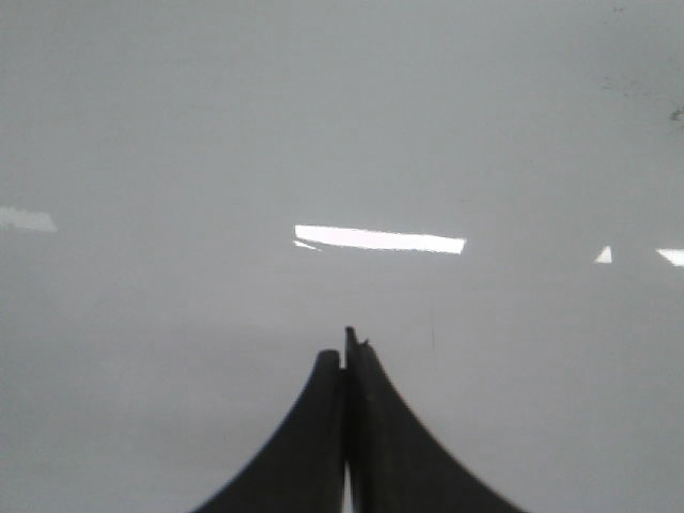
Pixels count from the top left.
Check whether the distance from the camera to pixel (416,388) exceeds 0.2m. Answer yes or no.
Yes
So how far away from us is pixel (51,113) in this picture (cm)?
Close to 37.3cm.
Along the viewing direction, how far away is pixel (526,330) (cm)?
Its depth is about 36.4cm.
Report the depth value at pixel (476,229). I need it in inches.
Its depth is about 14.5in.
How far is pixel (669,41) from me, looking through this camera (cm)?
It's roughly 38.2cm from the lens.
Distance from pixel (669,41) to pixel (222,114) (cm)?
My estimate is 32.6cm.
